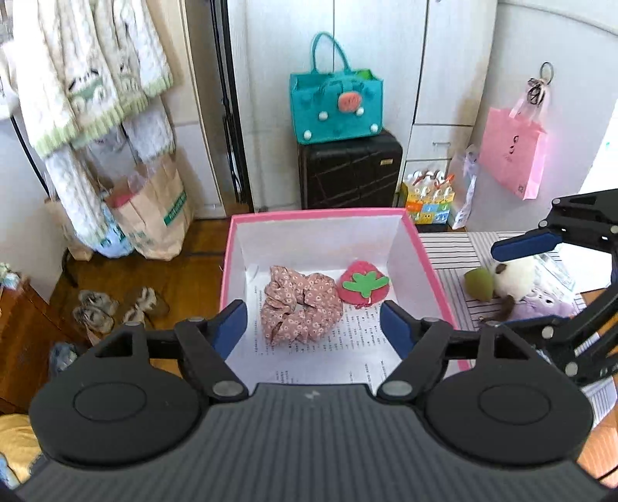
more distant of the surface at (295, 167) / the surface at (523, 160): the surface at (295, 167)
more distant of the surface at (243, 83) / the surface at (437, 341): the surface at (243, 83)
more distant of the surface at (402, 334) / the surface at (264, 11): the surface at (264, 11)
